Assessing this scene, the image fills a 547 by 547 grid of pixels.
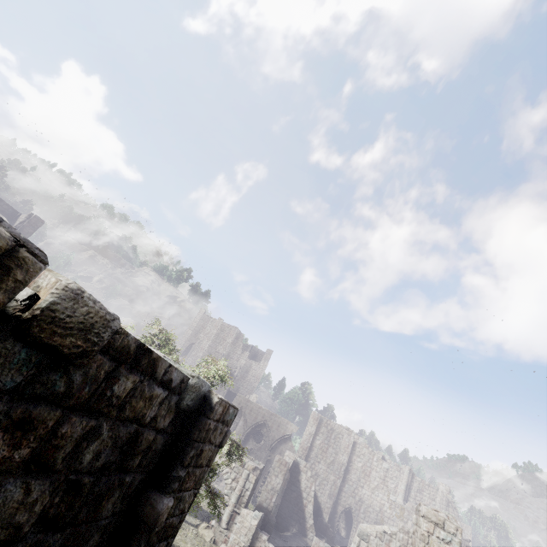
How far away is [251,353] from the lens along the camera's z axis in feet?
241

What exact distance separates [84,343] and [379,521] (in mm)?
43793

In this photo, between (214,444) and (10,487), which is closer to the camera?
(10,487)

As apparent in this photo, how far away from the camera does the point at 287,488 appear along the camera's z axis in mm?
27516

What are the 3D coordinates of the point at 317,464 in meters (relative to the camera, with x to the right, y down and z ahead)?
(5.84, 25.36, 36.31)

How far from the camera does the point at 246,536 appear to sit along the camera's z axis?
18.2 meters

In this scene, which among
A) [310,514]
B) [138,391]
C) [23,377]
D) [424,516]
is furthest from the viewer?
[310,514]

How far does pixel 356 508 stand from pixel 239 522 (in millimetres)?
22243

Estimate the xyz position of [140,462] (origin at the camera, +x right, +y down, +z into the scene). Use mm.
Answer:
(-1653, 2355, 3402)

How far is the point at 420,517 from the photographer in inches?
444

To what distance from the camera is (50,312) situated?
186cm

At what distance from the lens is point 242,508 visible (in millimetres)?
19359

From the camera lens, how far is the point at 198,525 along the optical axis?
62.3ft

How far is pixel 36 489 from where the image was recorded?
2.20 metres

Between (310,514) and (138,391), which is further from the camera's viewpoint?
(310,514)

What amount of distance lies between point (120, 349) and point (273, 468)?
27.0m

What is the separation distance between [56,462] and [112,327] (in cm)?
121

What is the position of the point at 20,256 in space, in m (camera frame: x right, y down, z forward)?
(-1.29, -0.08, 1.39)

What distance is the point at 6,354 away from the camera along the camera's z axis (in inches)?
68.8

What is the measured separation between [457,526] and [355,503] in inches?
1159

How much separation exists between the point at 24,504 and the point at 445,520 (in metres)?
14.6

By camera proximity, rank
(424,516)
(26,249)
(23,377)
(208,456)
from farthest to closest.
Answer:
(424,516) > (208,456) > (23,377) > (26,249)

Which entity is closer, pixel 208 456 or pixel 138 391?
pixel 138 391
